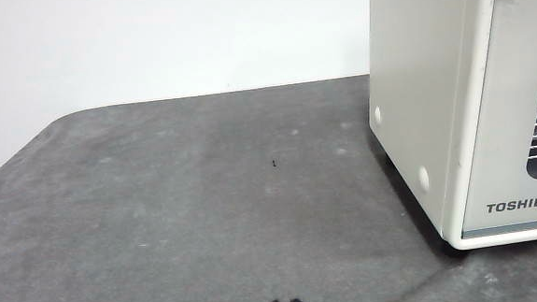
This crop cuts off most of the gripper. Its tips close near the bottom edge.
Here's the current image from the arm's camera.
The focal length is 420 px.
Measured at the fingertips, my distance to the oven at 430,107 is 189mm.
